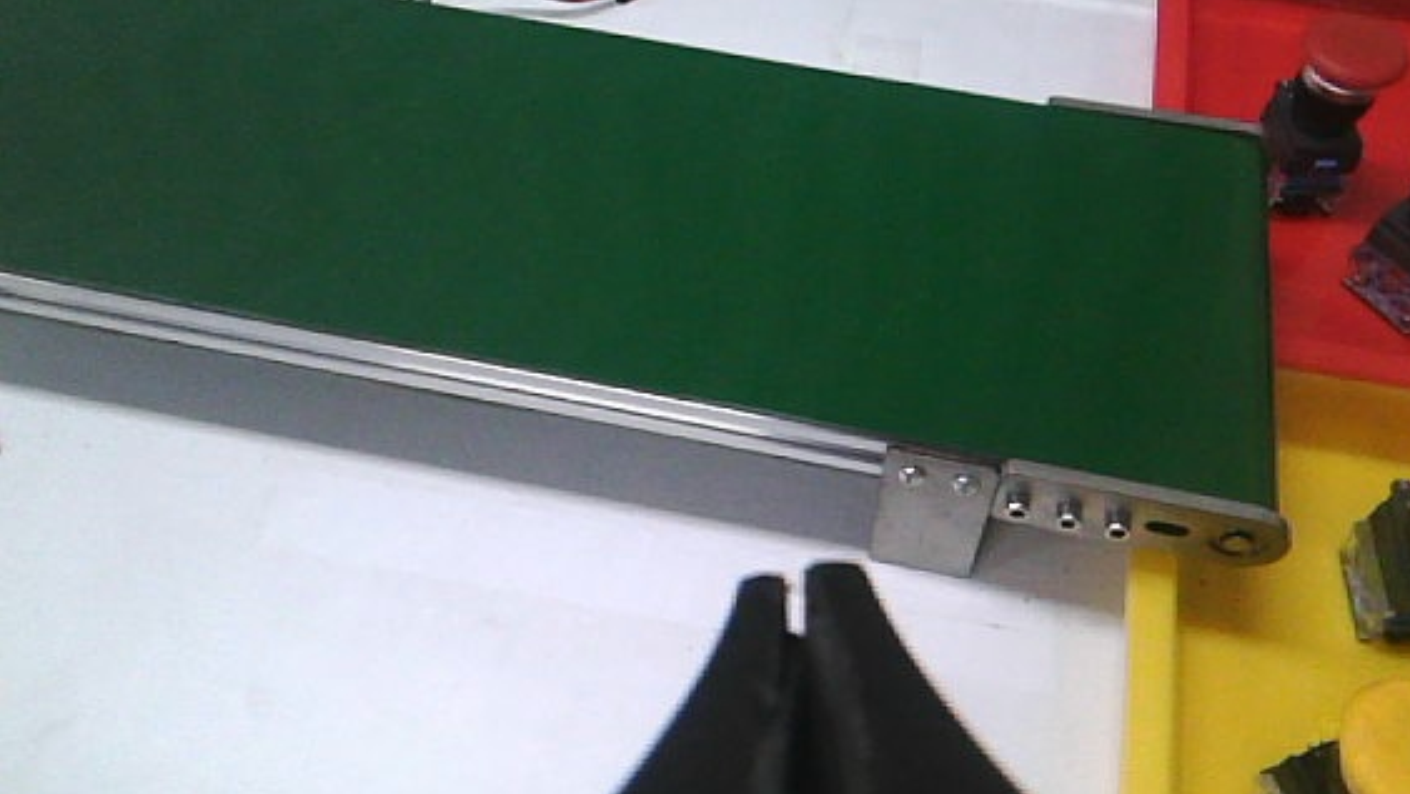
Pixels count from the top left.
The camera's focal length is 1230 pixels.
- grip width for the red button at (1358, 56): 4 cm
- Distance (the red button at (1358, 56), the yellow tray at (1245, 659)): 22 cm
